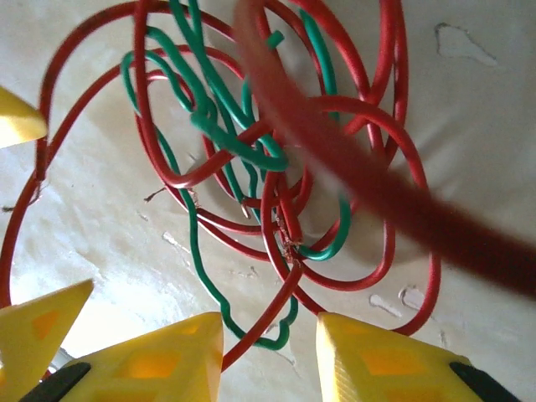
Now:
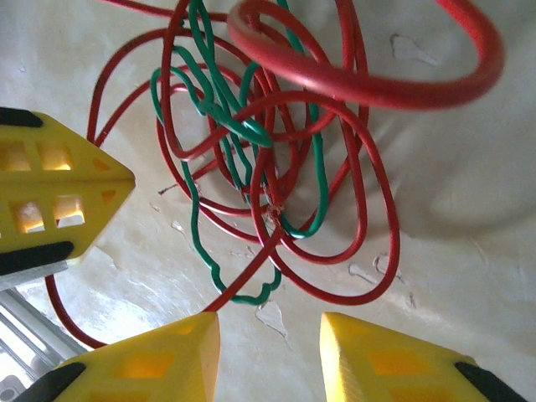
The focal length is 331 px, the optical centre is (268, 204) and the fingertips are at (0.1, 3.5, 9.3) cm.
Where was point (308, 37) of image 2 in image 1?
[333, 24]
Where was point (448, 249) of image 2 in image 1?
[490, 288]
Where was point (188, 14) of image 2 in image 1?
out of view
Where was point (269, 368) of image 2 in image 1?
[274, 394]
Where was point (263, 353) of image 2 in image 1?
[268, 378]
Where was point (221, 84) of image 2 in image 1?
[214, 78]
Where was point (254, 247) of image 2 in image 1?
[259, 266]
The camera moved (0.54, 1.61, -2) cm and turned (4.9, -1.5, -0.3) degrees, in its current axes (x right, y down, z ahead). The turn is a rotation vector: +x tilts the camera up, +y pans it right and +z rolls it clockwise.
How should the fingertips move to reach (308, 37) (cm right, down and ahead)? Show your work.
Match in image 1: (333, 24)
Lens distortion: small
With the camera's turn undone = (333, 24) rotated by (-4.9, 1.5, 0.3) degrees = (340, 59)
Shift in x = 340 - 308 = 32 px
Pixels from centre = 340 - 268 = 72 px
Depth = (focal length * move right - pixels from centre * move ahead) / shift = (331 * 0.54 - 72 * (-2)) / 32 = (178.74 - (-144)) / 32 = 322.74 / 32 = 10.1 cm
Right of the camera = (x - centre x) * depth / focal length = (308 - 268) * 10.1 / 331 = 1.2 cm
Down from the camera = (y - centre y) * depth / focal length = (37 - 204) * 10.1 / 331 = -5.1 cm
From the fingertips = (right, down, depth) - fingertips = (1.2, -5.1, 10.1) - (0.1, 3.5, 9.3) = (1.1, -8.6, 0.8) cm
Is that point where the fingertips would close? no
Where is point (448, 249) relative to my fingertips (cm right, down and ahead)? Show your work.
Match in image 1: (490, 288)
Lens distortion: small
With the camera's turn undone = (490, 288) rotated by (-4.9, 1.5, 0.3) degrees = (508, 322)
Shift in y = 322 - 249 = 73 px
Pixels from centre = 322 - 204 = 118 px
Depth = (focal length * move down - pixels from centre * move ahead) / shift = (331 * 1.61 - 118 * (-2)) / 73 = (532.91 - (-236)) / 73 = 768.91 / 73 = 10.5 cm
Right of the camera = (x - centre x) * depth / focal length = (448 - 268) * 10.5 / 331 = 5.7 cm
Down from the camera = (y - centre y) * depth / focal length = (249 - 204) * 10.5 / 331 = 1.4 cm
From the fingertips = (right, down, depth) - fingertips = (5.7, 1.4, 10.5) - (0.1, 3.5, 9.3) = (5.6, -2.1, 1.2) cm
Is that point where the fingertips would close? no
